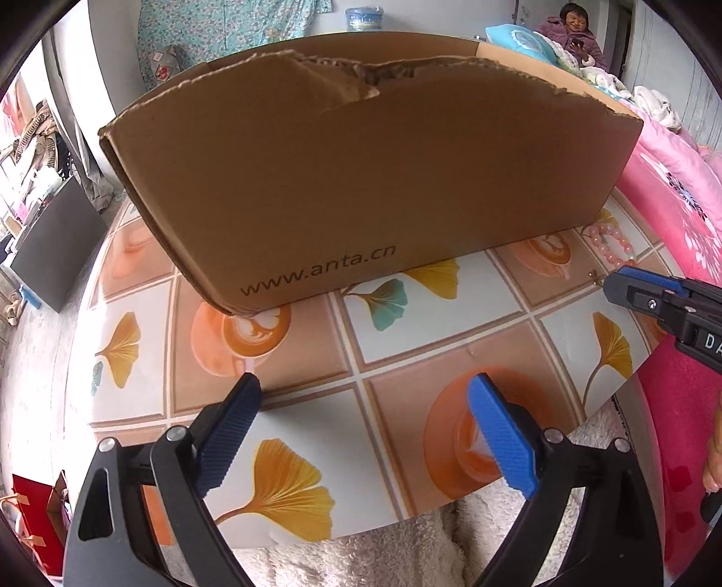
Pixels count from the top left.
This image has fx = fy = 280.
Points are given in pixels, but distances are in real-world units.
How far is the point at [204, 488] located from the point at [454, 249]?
16.0 centimeters
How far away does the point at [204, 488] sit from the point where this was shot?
5.8 centimeters
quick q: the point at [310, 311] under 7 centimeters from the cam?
no
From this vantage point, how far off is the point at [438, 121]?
7.8 centimeters
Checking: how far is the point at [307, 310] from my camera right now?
14.2 centimeters
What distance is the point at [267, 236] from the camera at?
10.2 centimeters
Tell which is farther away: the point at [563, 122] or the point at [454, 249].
the point at [454, 249]
